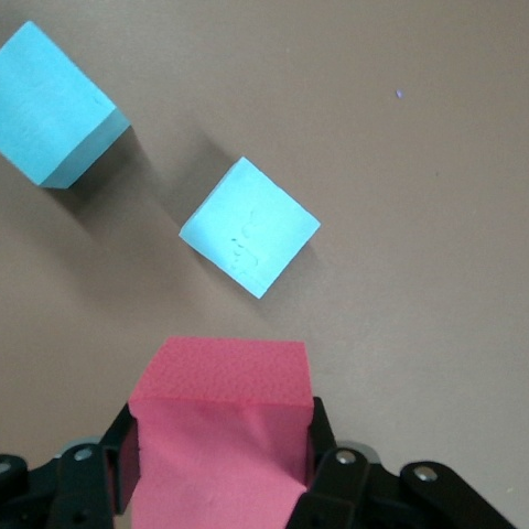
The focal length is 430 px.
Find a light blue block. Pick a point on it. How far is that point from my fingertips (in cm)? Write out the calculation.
Where the fingertips would meet: pixel (225, 430), depth ≈ 16.4 cm
Light blue block: pixel (32, 104), depth ≈ 22.1 cm
Ahead = object depth − fingertip depth = 22.1 − 16.4 = 5.7 cm
Right of the fingertips ≈ -10.4 cm
Down from the fingertips ≈ -14.8 cm
Distance = √(ahead² + right² + down²) = √(5.7² + (-10.4)² + (-14.8)²) = 19.0 cm
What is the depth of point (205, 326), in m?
0.317
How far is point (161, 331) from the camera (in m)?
0.313
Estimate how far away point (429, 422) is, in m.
0.359
